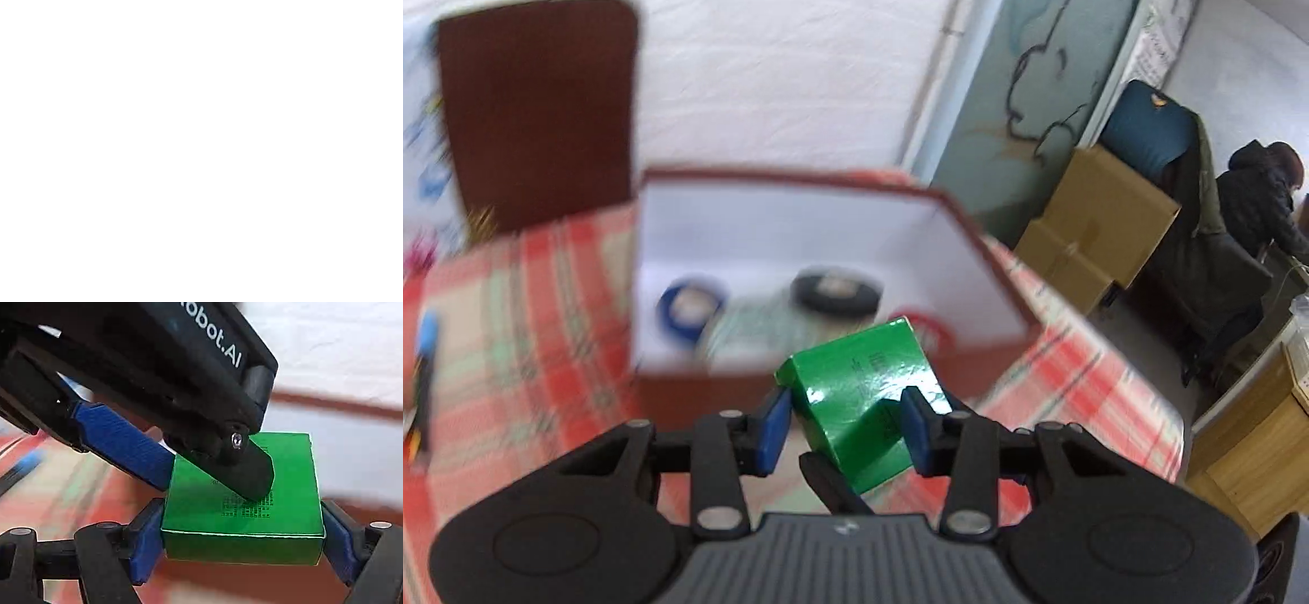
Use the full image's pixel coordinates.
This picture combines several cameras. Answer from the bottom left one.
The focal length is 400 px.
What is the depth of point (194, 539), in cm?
11.6
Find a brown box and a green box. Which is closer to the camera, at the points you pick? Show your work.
Brown box: pixel (402, 458), depth: about 37.9 cm
Green box: pixel (241, 517), depth: about 12.1 cm
Comparison: 12.1 < 37.9
Closer: green box
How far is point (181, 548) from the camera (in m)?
0.118
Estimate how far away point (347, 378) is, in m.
0.590
